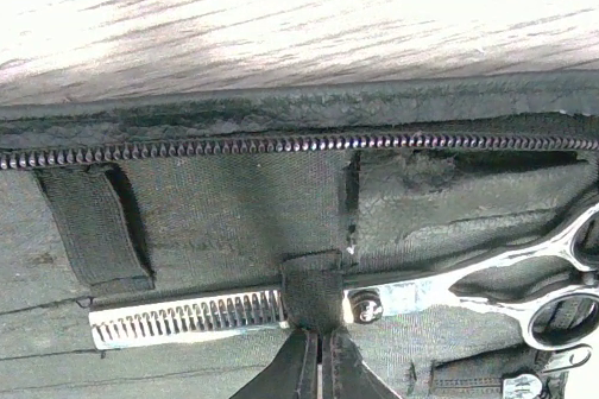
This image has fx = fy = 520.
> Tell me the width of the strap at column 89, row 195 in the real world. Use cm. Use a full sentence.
The physical width of the strap at column 89, row 195 comes out to 1.8 centimetres.
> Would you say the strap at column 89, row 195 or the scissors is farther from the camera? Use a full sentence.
Between the strap at column 89, row 195 and the scissors, the more distant from the lens is the scissors.
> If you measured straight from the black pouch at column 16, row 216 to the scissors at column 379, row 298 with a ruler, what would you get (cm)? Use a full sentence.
The distance from the black pouch at column 16, row 216 to the scissors at column 379, row 298 is 8.7 centimetres.
